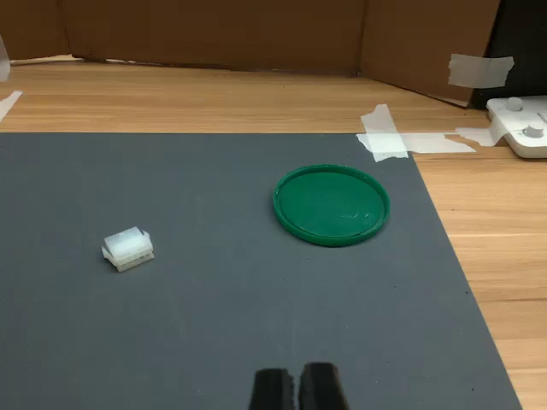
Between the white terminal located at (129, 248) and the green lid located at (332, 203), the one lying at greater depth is the green lid.
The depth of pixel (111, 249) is 0.333 m.
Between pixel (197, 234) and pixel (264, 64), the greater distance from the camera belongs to pixel (264, 64).
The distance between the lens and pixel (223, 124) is 0.480 m.
